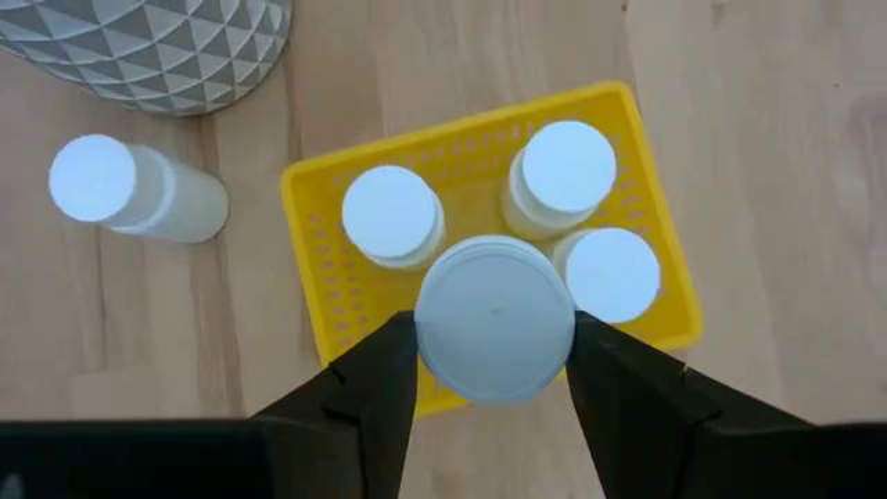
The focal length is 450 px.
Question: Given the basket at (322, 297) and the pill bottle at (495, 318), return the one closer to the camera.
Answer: the pill bottle

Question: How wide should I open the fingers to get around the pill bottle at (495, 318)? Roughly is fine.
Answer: 3 centimeters

